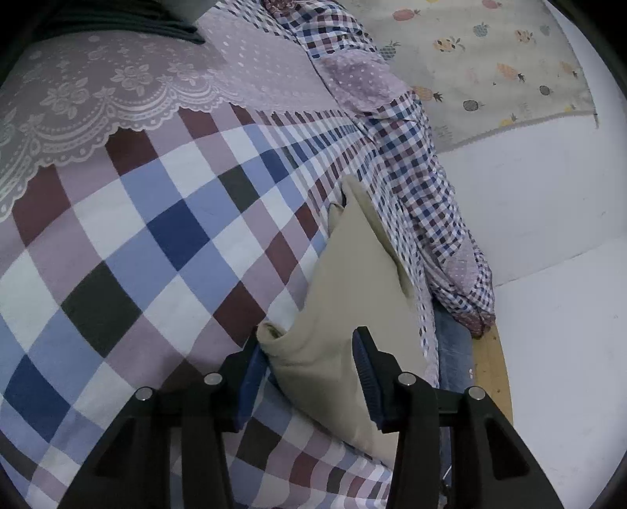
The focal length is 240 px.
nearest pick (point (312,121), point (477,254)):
Point (312,121)
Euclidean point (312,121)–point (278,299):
0.321 m
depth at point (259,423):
0.108 m
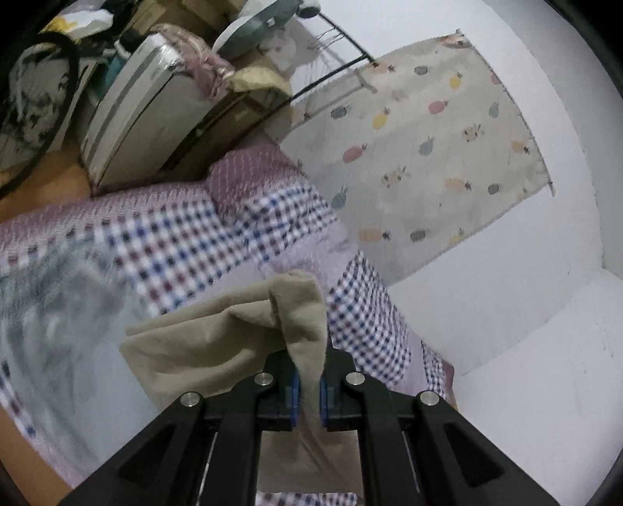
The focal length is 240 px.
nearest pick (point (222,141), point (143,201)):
Point (143,201)
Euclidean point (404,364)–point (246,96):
1.508 m
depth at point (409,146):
1.084 m
